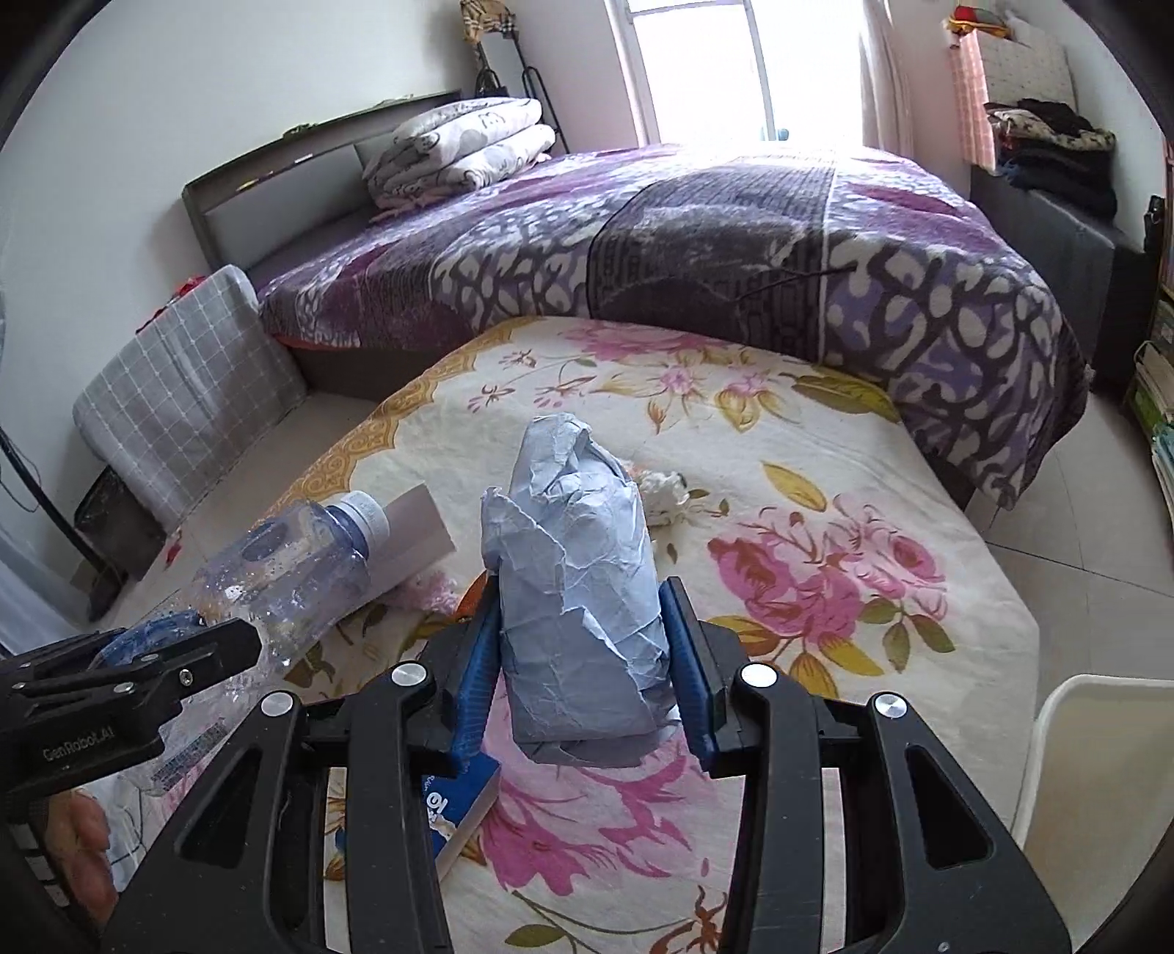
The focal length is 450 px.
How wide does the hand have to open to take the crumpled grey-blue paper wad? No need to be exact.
0.04 m
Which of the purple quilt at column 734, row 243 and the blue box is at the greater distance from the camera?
The purple quilt
